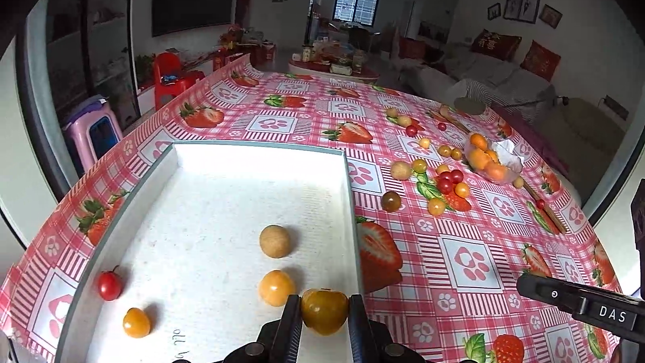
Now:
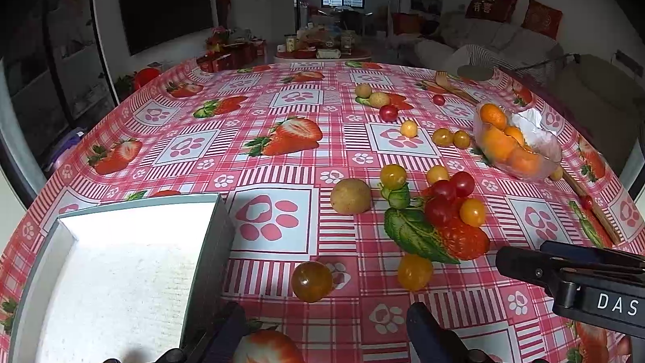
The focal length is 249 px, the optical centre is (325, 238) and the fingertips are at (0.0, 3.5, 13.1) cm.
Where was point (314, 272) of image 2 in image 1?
[394, 196]
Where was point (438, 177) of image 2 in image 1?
[443, 170]
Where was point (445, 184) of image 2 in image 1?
[447, 173]
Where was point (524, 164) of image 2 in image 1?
[495, 172]
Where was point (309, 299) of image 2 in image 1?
[389, 210]
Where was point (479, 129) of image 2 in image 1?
[468, 149]
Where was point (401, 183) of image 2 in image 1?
[424, 170]
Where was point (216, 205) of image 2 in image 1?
[343, 156]
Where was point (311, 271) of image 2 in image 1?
[393, 195]
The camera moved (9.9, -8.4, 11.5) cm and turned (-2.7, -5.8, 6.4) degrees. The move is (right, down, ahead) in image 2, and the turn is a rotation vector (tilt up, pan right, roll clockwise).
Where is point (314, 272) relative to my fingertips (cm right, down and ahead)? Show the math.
Same point in image 1: (394, 196)
Lens distortion: small
Corrected for the turn = (394, 196) rotated by (2.7, 5.8, -6.4) degrees = (417, 173)
Disparity in x = 417 - 314 = 103 px
Pixels from centre = 417 - 325 = 92 px
Depth = (focal length * move right - pixels from centre * move ahead) / disparity = (249 * 9.9 - 92 * 11.5) / 103 = (2465.1 - 1058) / 103 = 1407.1 / 103 = 13.7 cm
Right of the camera = (x - centre x) * depth / focal length = (314 - 325) * 13.7 / 249 = -0.6 cm
Down from the camera = (y - centre y) * depth / focal length = (272 - 238) * 13.7 / 249 = 1.9 cm
From the fingertips = (right, down, depth) - fingertips = (-0.6, 1.9, 13.7) - (0.0, 3.5, 13.1) = (-0.6, -1.6, 0.6) cm
Between the fingers? maybe
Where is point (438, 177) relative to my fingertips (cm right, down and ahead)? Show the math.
Same point in image 1: (443, 170)
Lens distortion: too large to triangulate
Depth by eye ≈ 18.5 cm
Right of the camera ≈ 9.2 cm
Down from the camera ≈ -5.0 cm
From the fingertips = (right, down, depth) - fingertips = (9.2, -5.0, 18.5) - (0.0, 3.5, 13.1) = (9.2, -8.5, 5.4) cm
Between the fingers? no
